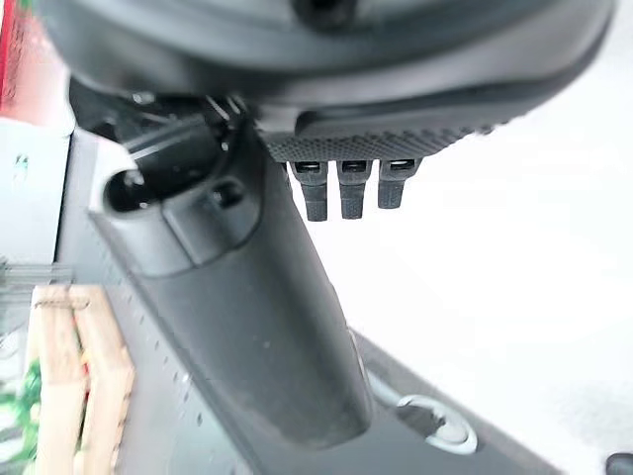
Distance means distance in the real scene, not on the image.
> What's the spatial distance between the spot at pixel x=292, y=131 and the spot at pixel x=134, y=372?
approx 0.695 metres
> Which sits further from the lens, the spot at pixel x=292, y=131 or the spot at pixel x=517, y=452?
The farther one is the spot at pixel x=517, y=452.
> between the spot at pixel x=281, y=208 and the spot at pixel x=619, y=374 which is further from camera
The spot at pixel x=619, y=374 lies farther out.
